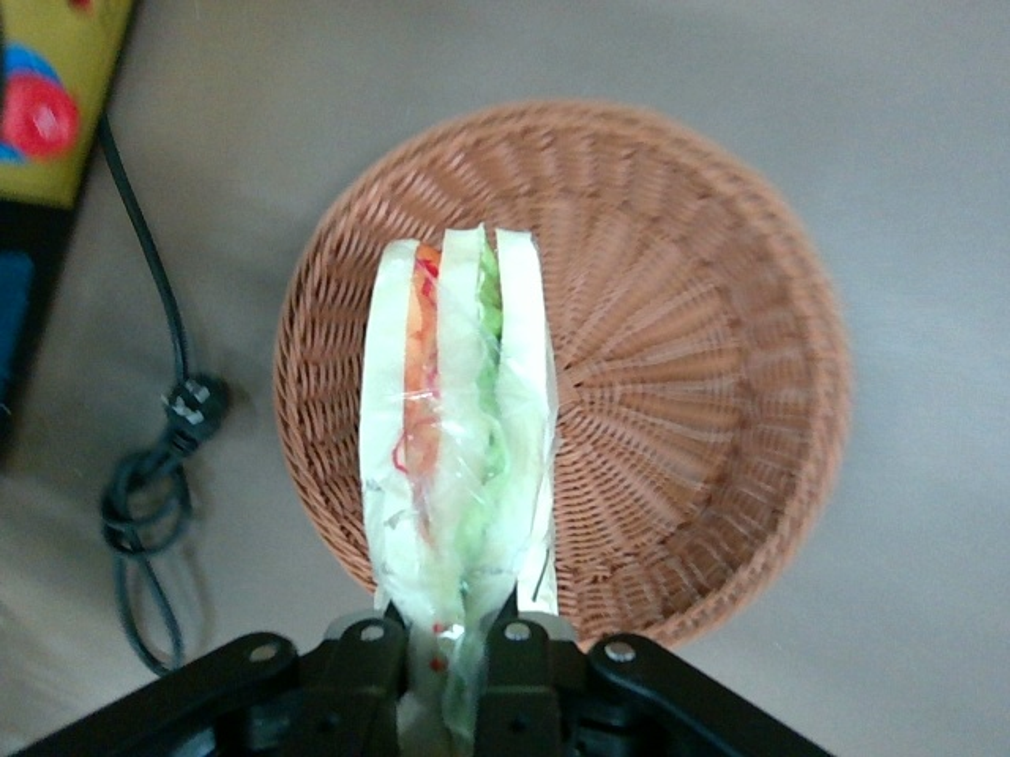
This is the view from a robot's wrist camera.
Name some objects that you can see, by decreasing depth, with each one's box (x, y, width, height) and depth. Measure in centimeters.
1. black power cable: [98, 117, 131, 558], 37.7 cm
2. brown wicker basket: [275, 103, 574, 542], 33.1 cm
3. yellow emergency stop box: [0, 0, 134, 208], 33.1 cm

